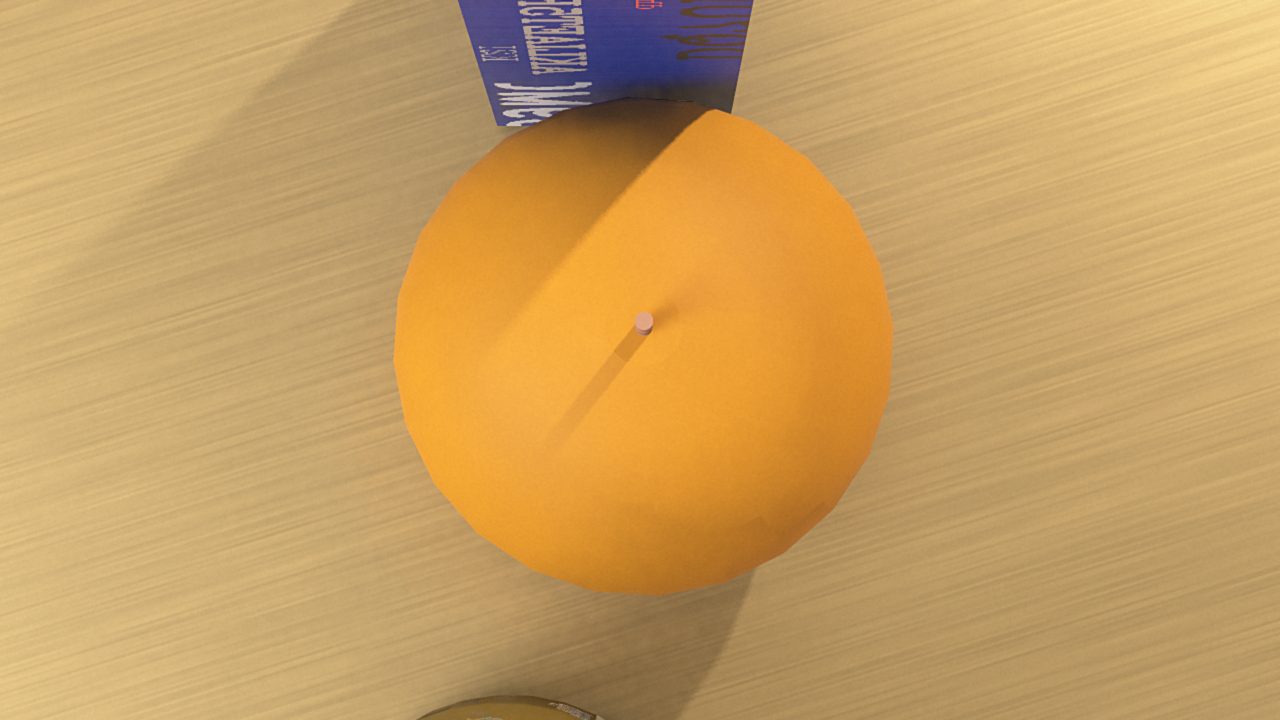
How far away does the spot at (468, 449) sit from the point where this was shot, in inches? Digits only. 16.4
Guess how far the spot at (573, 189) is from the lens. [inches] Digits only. 16.2
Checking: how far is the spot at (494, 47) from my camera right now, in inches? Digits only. 16.0
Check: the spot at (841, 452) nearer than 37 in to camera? yes
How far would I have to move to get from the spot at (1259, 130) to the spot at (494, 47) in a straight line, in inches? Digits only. 5.6
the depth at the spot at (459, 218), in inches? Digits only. 16.6
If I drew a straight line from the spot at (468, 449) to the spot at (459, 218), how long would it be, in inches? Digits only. 1.3
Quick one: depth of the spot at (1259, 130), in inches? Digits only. 18.8
